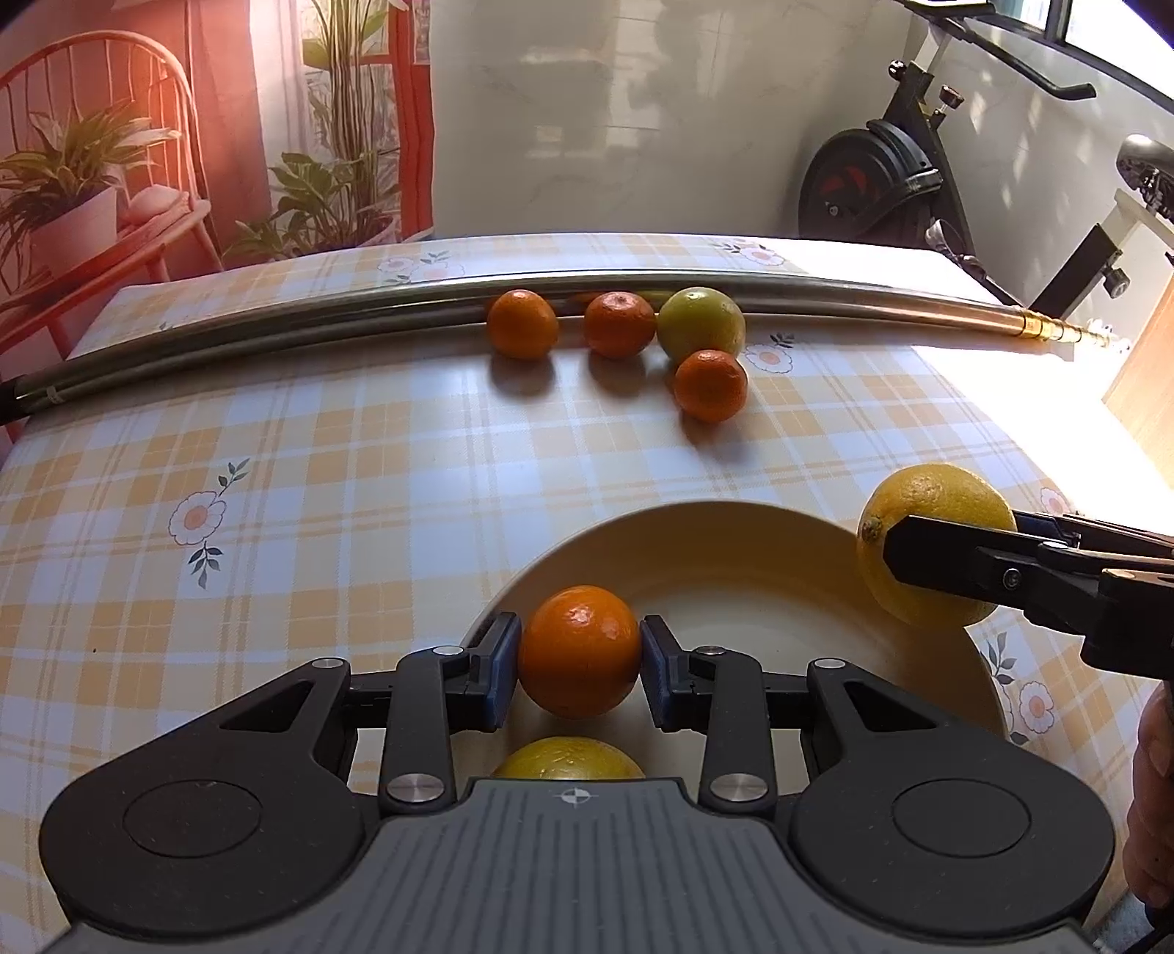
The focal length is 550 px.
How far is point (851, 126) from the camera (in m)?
1.162
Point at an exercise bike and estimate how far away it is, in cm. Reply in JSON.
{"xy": [878, 183], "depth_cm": 96.2}
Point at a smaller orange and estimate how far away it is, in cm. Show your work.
Position in the image: (711, 379)
Edges: (710, 349), (710, 423)
Apparent size = 423 − 349 = 74 px
True size ≈ 3.6 cm
Distance from the camera = focal length × true size ÷ apparent size = 550 × 3.6 ÷ 74 = 26.8 cm
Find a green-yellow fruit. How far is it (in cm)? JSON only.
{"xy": [698, 319], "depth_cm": 26.9}
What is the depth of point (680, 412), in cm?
27.4
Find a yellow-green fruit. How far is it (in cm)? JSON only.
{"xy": [560, 756], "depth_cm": 12.3}
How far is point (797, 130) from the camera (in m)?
1.183
